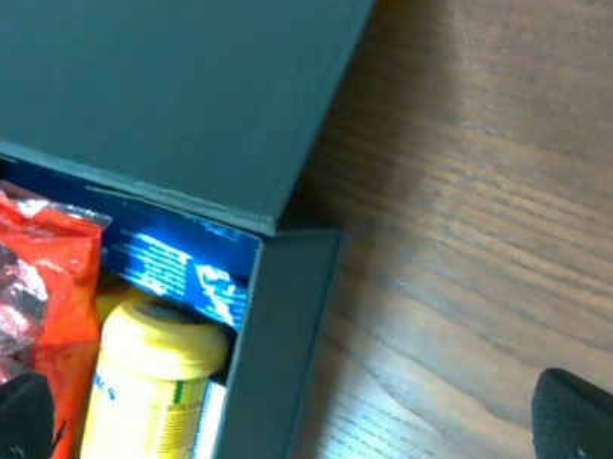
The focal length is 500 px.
Input: Q: fingertip offset to the lid @ (x=140, y=73) in gripper frame (mm)?
Output: About 58 mm to the left, 47 mm up and 131 mm forward.
Input: Could you estimate how far the bottle @ (x=163, y=348) is from the fingertips of the gripper (mm)?
Output: My estimate: 126 mm.
